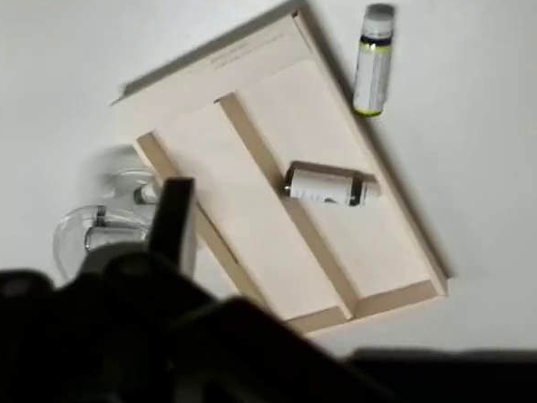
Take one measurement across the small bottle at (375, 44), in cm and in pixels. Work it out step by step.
True span ~ 8.9 cm
Edges: (366, 115), (381, 3)
Span in pixels = sqrt((381 - 366)**2 + (115 - 3)**2) = 113 px
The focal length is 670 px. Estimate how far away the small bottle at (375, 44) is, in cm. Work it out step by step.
Distance from the camera = focal length * true span / span in pixels = 670 * 8.9 / 113 = 52.8 cm
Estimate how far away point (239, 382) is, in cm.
8.3
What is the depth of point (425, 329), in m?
0.639
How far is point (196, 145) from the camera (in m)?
0.583
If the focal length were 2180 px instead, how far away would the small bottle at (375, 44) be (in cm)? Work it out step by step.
Distance from the camera = focal length * true span / span in pixels = 2180 * 8.9 / 113 = 171.7 cm
